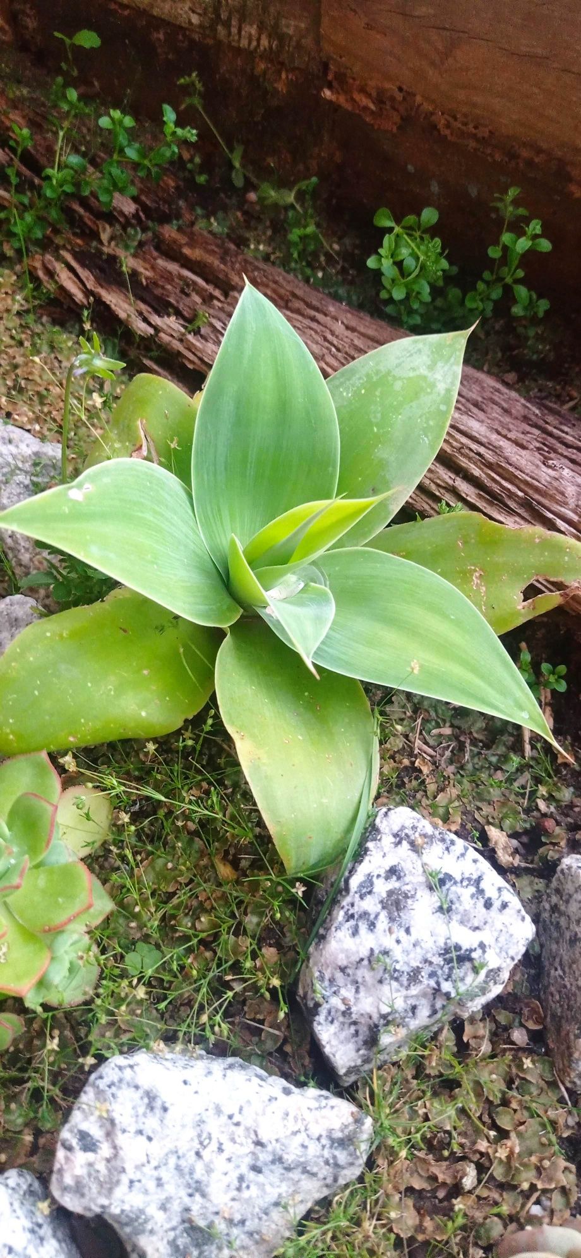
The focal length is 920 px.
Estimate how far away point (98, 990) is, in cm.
58.1
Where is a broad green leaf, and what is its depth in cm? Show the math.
Pixel: (261, 428)
Endpoints: (225, 574), (276, 310)
Apparent span = √((276 - 225)² + (574 - 310)²) = 269 px
Actual span ≈ 18.3 cm
Depth = focal length × actual span / apparent span = 920 × 18.3 / 269 = 62.6 cm
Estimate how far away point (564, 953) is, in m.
0.630
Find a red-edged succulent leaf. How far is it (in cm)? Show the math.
Pixel: (53, 897)
Endpoints: (16, 917), (89, 876)
Apparent span = √((89 - 16)² + (917 - 876)²) = 84 px
Actual span ≈ 5.0 cm
Depth = focal length × actual span / apparent span = 920 × 5.0 / 84 = 54.8 cm
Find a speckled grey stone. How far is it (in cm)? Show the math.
Pixel: (408, 943)
Endpoints: (329, 1062), (470, 848)
Apparent span = √((470 - 329)² + (1062 - 848)²) = 256 px
Actual span ≈ 16.4 cm
Depth = focal length × actual span / apparent span = 920 × 16.4 / 256 = 58.9 cm
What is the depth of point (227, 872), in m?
0.629
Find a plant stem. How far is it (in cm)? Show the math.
Pixel: (65, 422)
Endpoints: (62, 483), (73, 359)
Apparent span = √((73 - 62)² + (483 - 359)²) = 124 px
Actual span ≈ 8.3 cm
Depth = focal length × actual span / apparent span = 920 × 8.3 / 124 = 61.6 cm
